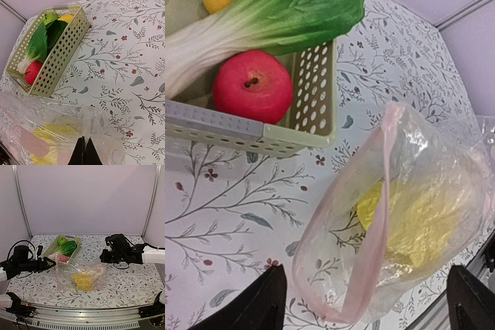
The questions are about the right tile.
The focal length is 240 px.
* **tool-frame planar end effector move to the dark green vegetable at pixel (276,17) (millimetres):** left 78, up 119
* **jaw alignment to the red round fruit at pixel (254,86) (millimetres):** left 92, up 62
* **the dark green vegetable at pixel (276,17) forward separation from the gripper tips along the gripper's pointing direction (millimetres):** 148
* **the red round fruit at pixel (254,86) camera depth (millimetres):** 179
